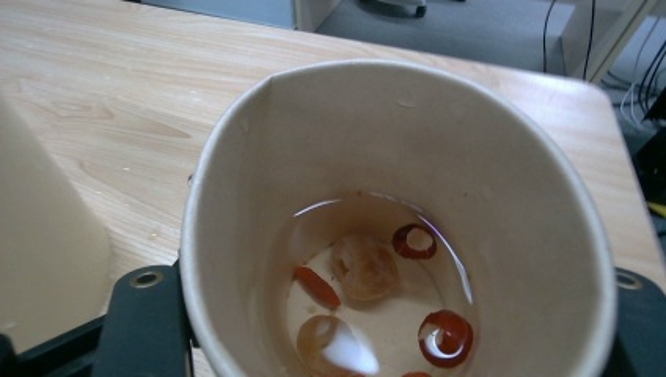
the surface at column 531, row 65 vs the surface at column 589, row 115 farther ... the surface at column 531, row 65
the surface at column 608, row 215 depth estimate ... 0.214 metres
farther target (the surface at column 297, row 43, the surface at column 123, row 266) ... the surface at column 297, row 43
